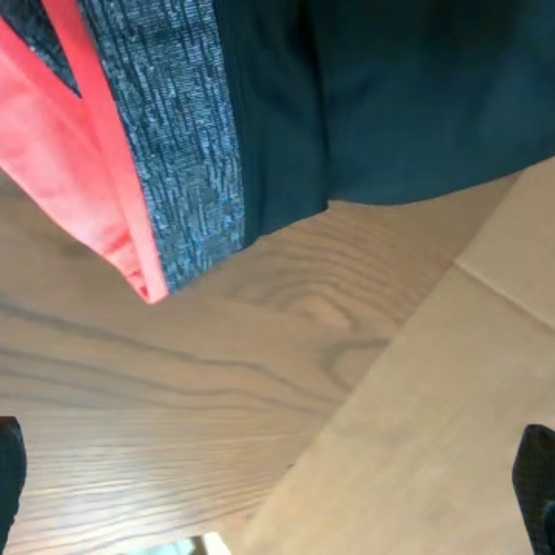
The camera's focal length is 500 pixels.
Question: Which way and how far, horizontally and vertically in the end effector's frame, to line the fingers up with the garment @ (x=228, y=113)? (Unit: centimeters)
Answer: Shift 1.3cm to the left and 5.1cm up.

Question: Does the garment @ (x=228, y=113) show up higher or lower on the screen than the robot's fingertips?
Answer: In the photo, the garment @ (x=228, y=113) appears higher than the robot's fingertips.

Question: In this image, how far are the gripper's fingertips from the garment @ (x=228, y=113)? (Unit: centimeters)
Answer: The gap is 11.4cm.

